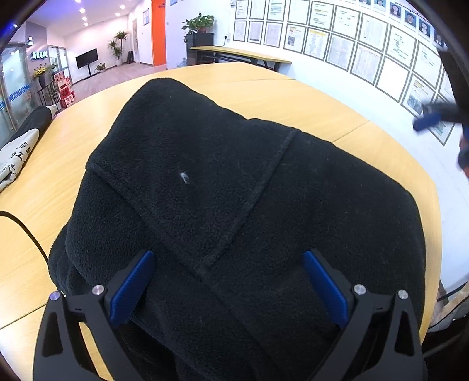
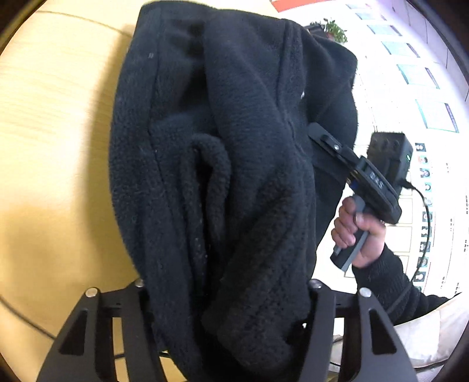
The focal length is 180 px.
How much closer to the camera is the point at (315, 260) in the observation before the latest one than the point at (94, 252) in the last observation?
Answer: 1.5 inches.
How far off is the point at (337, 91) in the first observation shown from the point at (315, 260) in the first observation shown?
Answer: 66.0 inches.
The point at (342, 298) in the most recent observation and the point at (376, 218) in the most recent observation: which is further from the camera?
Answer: The point at (376, 218) in the most recent observation.
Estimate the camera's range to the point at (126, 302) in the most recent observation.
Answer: 2.3 inches.
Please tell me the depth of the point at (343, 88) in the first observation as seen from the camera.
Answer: 42.5 inches.
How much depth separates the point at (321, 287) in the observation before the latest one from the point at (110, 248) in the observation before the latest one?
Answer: 1.0 inches.
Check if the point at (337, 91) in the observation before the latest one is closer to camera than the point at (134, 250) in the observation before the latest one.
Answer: No.
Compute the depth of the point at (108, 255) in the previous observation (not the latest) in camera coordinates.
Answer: 3.9 inches.
